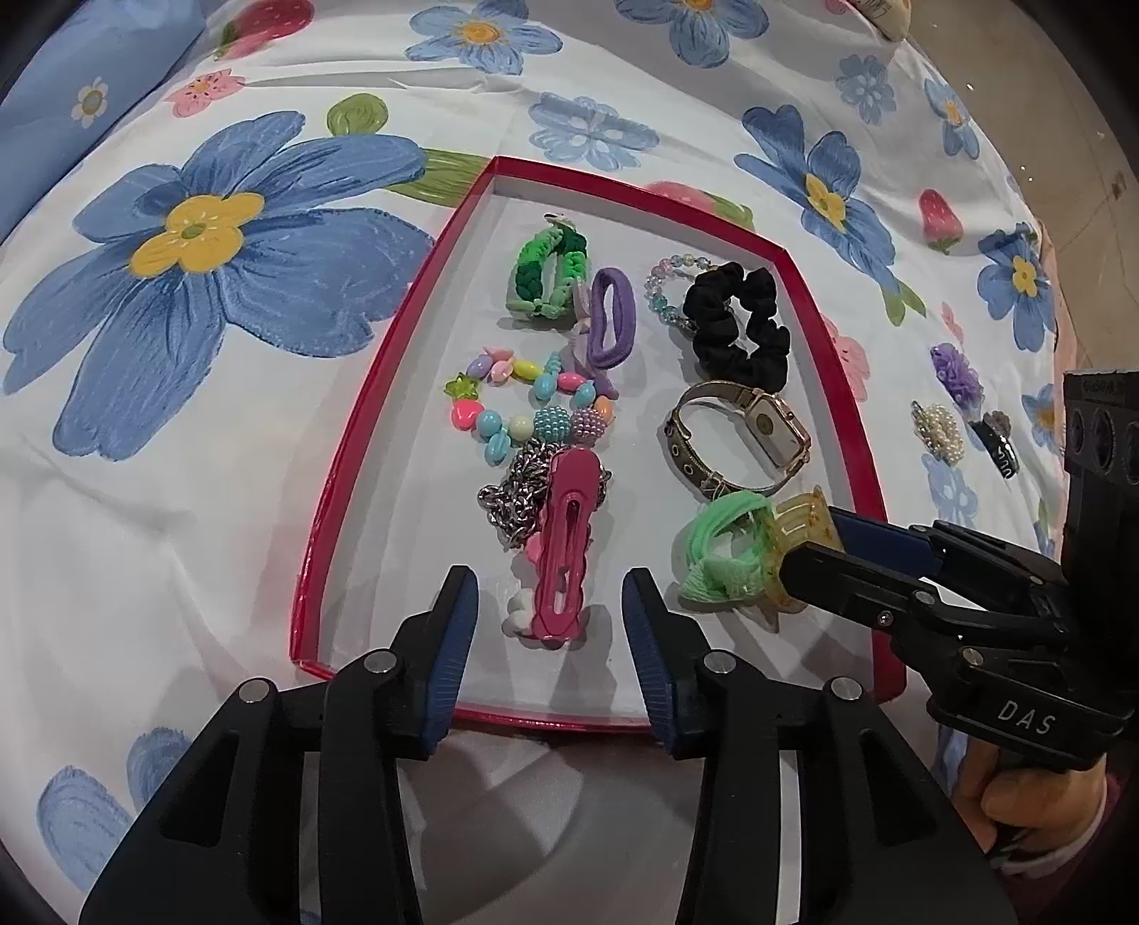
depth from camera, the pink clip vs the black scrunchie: closer
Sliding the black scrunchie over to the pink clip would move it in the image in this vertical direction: down.
